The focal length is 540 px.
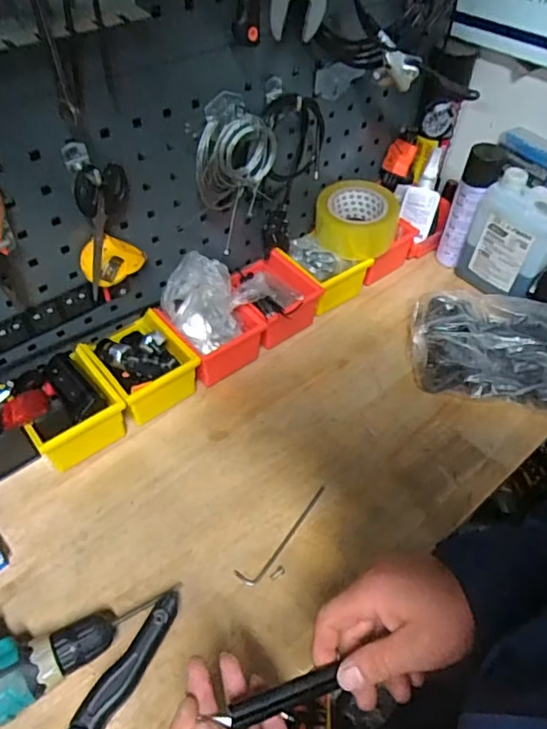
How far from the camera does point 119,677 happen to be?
0.487m

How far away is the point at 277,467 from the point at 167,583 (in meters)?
0.182

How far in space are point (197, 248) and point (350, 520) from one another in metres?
0.418

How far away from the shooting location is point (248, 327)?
723mm

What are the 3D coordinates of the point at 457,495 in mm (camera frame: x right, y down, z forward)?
(216, 154, 635)

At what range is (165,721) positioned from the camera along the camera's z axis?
48.1cm

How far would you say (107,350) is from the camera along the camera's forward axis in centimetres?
69.7

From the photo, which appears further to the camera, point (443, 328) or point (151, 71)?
point (443, 328)

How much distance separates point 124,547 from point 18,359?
26.0 centimetres

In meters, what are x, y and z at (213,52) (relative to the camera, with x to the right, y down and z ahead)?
(-0.064, -0.337, 0.582)

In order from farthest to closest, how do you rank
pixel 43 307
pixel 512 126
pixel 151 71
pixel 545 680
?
1. pixel 512 126
2. pixel 43 307
3. pixel 151 71
4. pixel 545 680

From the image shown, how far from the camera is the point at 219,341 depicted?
70.8 centimetres

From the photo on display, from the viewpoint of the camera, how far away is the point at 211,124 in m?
0.616

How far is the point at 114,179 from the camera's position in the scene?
1.889ft

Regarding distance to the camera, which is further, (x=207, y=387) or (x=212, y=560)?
(x=207, y=387)

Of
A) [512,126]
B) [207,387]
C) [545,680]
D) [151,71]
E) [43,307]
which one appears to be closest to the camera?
[545,680]

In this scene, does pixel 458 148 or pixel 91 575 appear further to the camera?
pixel 458 148

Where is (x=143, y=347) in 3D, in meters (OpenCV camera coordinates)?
(-0.160, -0.021, 0.667)

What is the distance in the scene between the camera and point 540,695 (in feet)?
0.835

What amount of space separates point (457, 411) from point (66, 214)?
0.536 m

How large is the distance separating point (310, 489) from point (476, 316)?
1.124ft

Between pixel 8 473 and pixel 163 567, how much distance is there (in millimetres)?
219

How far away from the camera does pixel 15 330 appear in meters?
0.625
